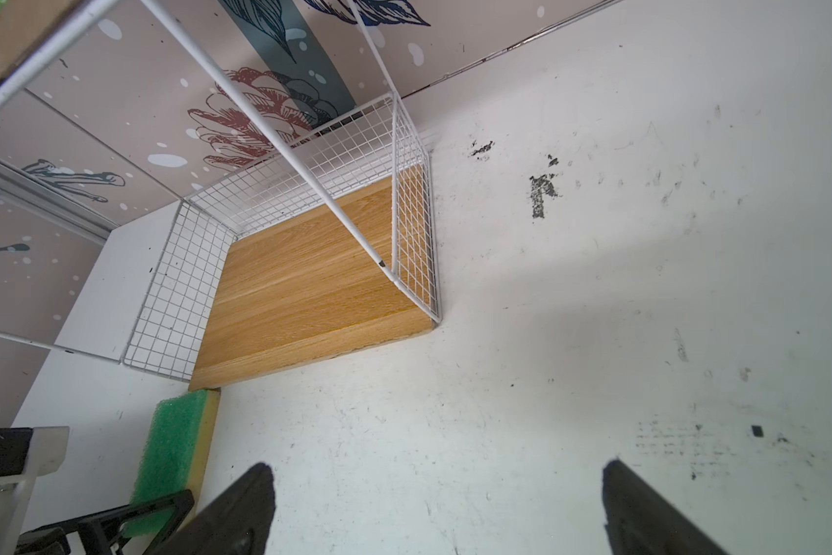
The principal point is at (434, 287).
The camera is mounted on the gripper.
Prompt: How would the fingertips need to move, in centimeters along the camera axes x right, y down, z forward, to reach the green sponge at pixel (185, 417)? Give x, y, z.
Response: (-25.6, 7.2, 24.2)

